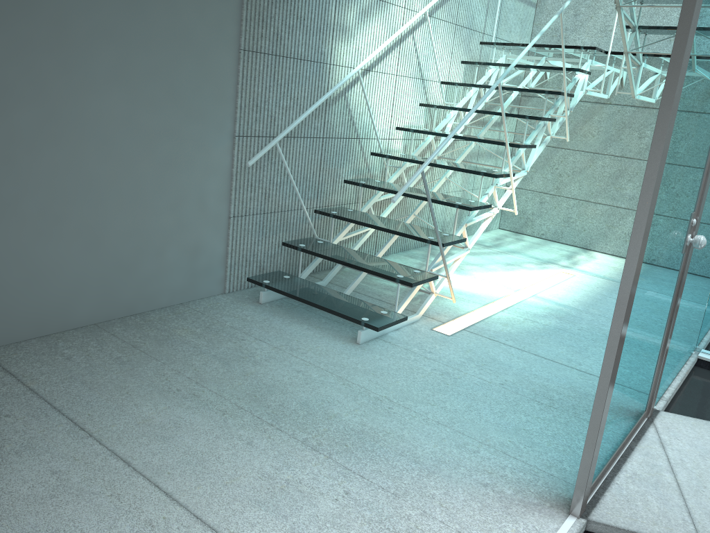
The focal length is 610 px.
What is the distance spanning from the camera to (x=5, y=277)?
2290 mm

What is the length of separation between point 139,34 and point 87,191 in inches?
26.4

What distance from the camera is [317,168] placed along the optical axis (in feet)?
11.5

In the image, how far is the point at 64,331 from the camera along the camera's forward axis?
2.52 m

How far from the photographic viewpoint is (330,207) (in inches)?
146

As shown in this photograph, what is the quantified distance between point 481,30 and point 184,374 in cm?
352

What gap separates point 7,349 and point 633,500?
2220 mm

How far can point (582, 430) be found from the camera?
2.19 meters

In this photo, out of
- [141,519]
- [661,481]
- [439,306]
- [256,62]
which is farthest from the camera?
[439,306]

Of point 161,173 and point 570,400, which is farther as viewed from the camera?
point 161,173

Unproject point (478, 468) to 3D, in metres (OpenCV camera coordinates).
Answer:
(0.38, 0.69, 1.89)

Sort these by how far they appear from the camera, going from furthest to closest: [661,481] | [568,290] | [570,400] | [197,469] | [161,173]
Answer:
[568,290] → [161,173] → [570,400] → [661,481] → [197,469]

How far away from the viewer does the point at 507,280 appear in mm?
4016

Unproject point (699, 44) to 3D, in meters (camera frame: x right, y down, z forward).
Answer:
(0.87, -0.51, 1.56)

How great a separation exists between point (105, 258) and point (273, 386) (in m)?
0.95

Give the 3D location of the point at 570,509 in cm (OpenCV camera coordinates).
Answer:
(60, 74, 172)

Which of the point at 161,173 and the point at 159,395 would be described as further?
the point at 161,173

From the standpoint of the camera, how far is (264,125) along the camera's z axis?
312 centimetres

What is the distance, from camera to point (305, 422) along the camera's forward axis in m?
2.04

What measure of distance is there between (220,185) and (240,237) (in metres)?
0.31

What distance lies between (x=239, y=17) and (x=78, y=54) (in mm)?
818

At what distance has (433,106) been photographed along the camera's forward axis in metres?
3.93
